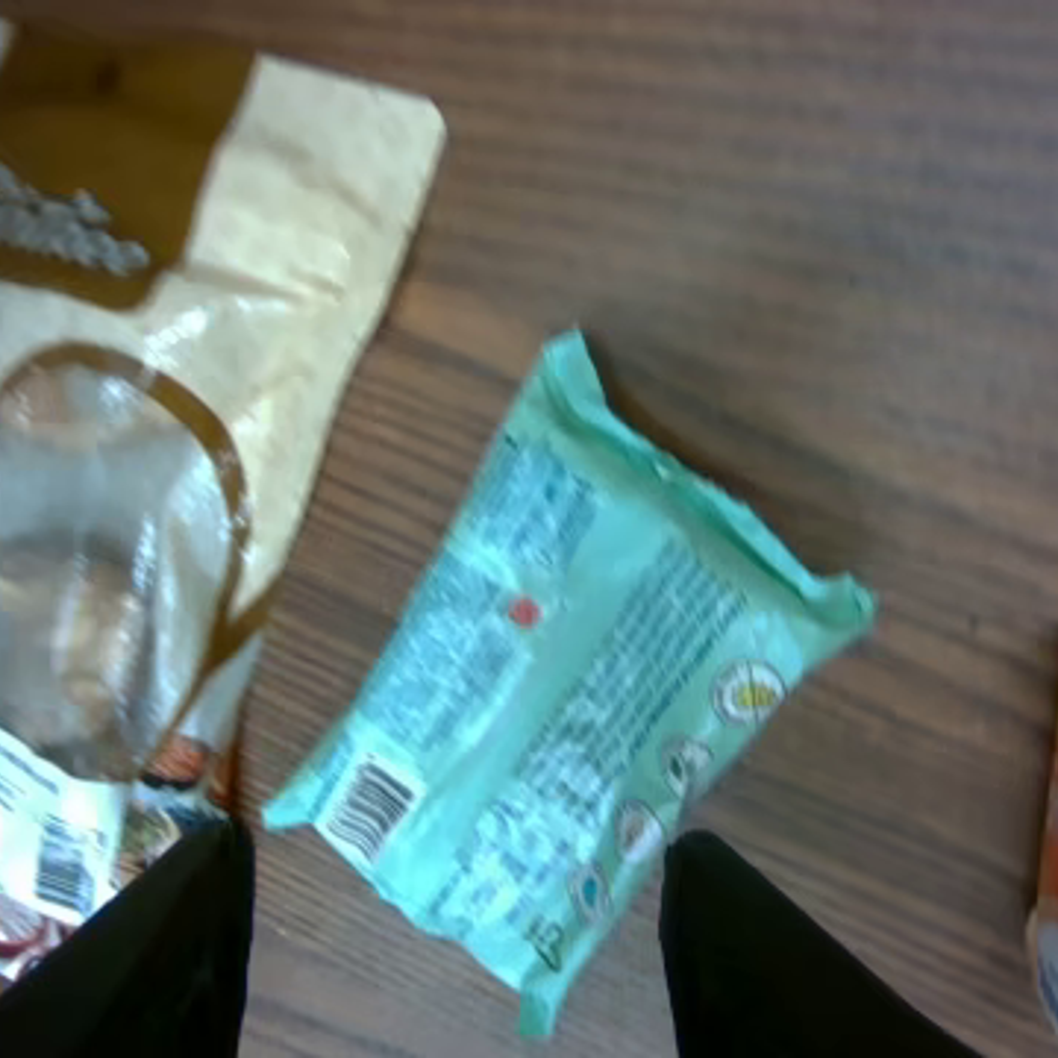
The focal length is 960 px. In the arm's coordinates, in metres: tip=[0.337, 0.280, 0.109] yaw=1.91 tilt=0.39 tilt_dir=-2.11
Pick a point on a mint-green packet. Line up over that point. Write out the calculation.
Mint-green packet: pixel (621, 621)
Going straight down, the gripper lands at: (587, 654)
Gap right in the image ≈ 0.006 m
Gap up in the image ≈ 0.006 m
Image right, in the arm's axes = (cos(yaw), sin(yaw)) = (cos(1.91), sin(1.91)) = (-0.333, 0.943)
Image up, in the arm's axes = (-sin(yaw), cos(yaw)) = (-0.943, -0.333)
Move = gap right * image right + gap up * image up = 0.006 * (-0.333, 0.943) + 0.006 * (-0.943, -0.333) = (-0.008, 0.004) m
New position = tip + move = (0.337, 0.280) + (-0.008, 0.004) = (0.329, 0.284) m
Length of the move = sqrt((-0.008)^2 + 0.004^2) = 0.009 m
Already lined up (within 0.02 m)? 0.009 < 0.02, so yes
